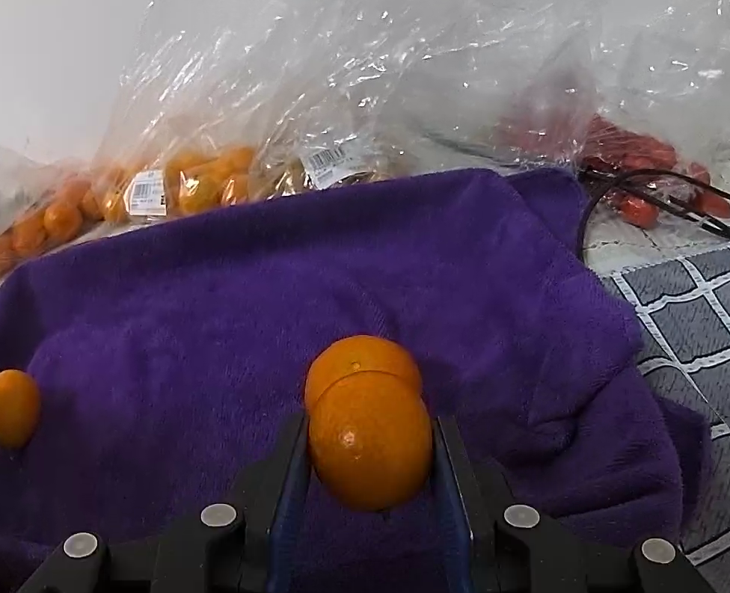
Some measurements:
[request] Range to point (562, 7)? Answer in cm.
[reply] 18.4 cm
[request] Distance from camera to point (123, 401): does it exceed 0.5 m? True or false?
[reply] false
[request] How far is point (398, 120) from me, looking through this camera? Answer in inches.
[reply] 10.6 in
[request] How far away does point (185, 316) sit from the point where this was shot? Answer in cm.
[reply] 23.6 cm
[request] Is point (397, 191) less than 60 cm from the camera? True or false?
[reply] true
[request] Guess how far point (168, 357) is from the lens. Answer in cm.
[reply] 21.2 cm
